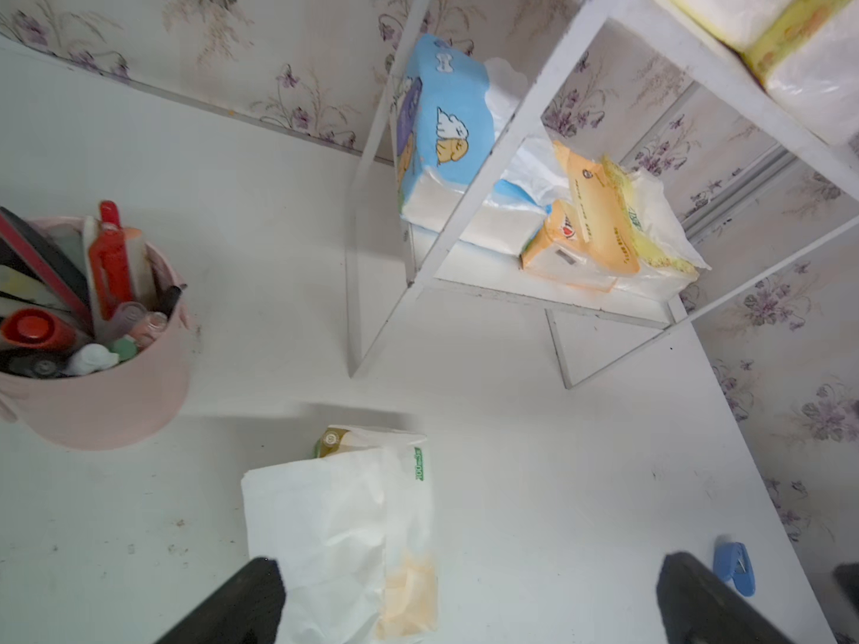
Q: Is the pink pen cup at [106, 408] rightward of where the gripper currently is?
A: no
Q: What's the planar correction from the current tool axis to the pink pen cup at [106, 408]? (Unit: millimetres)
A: 209 millimetres to the left, 42 millimetres down
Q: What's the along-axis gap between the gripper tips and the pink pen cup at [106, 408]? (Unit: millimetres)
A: 124 millimetres
